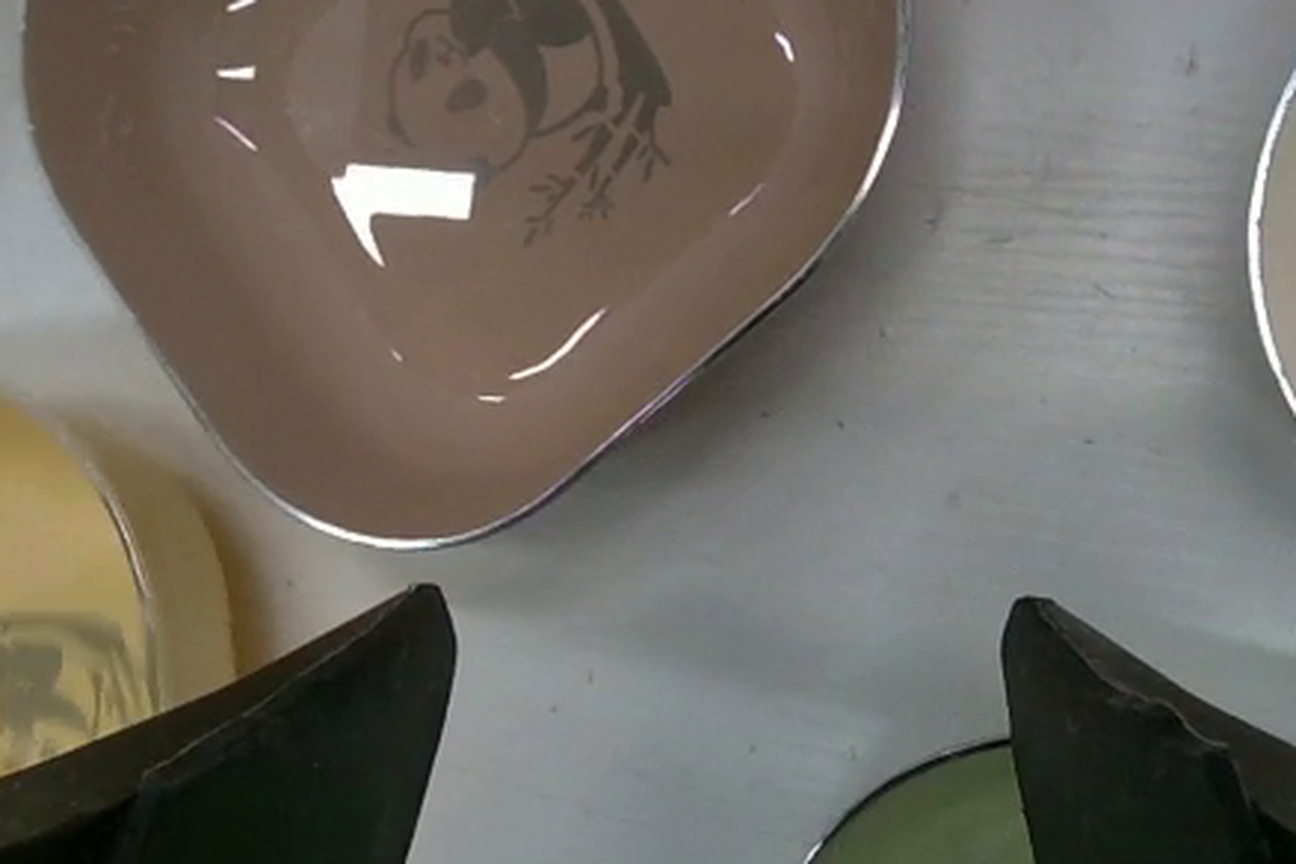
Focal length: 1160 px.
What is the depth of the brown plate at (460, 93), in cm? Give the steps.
Real span ≈ 15.2 cm
Edge pixels: (42, 158), (880, 158)
Span in pixels = 880 - 42 = 838 px
Distance from the camera = focal length · real span / span in pixels = 1160 · 15.2 / 838 = 21.0 cm
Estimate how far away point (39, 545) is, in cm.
26.1
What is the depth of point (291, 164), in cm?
23.3
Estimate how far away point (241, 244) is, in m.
0.238
